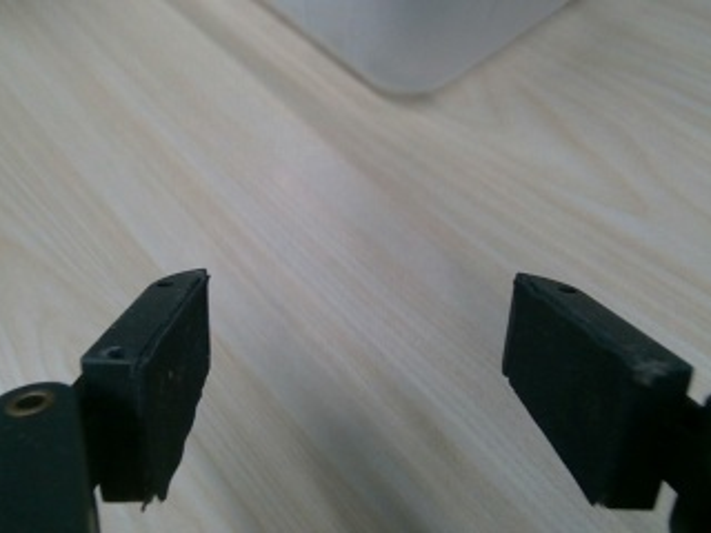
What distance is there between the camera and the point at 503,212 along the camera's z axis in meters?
0.170

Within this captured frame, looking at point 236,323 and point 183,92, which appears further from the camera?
point 183,92

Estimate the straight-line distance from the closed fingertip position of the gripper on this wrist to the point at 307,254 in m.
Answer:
0.051

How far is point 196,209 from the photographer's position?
0.167 meters

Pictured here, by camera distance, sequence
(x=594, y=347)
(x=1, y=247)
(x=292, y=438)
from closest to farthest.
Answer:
1. (x=594, y=347)
2. (x=292, y=438)
3. (x=1, y=247)

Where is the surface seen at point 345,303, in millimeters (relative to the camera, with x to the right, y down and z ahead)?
(-4, 12, 153)

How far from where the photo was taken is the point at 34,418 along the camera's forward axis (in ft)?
0.187

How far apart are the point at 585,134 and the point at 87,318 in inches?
7.34

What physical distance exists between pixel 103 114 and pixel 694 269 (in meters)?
0.219

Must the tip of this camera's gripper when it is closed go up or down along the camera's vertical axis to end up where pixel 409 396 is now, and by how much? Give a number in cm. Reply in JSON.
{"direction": "down", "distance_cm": 2.9}

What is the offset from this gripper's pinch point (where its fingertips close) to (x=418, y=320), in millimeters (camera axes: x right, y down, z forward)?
(21, 8, 38)

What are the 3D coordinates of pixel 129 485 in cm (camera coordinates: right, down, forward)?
(-3.2, 3.1, 6.5)

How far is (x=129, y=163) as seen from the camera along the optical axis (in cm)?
17.6

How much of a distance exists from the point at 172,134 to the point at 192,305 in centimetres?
12.3

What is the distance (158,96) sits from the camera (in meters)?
0.191

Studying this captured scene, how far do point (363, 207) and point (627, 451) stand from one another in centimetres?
11.4

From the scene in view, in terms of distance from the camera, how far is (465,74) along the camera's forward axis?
0.199m

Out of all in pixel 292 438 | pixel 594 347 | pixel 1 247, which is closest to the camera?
pixel 594 347

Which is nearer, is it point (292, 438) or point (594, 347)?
point (594, 347)

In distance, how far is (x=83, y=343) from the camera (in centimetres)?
14.4

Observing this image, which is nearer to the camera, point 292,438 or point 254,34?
point 292,438

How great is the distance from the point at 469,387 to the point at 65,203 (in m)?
0.153

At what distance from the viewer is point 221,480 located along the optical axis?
128mm

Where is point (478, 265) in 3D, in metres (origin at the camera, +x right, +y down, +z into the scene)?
(0.039, 0.000, 0.160)

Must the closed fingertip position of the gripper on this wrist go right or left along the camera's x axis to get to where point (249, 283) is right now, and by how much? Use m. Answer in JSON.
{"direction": "left", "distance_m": 0.033}

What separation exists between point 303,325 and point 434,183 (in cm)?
7.0

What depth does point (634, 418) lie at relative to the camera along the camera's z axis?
0.227ft
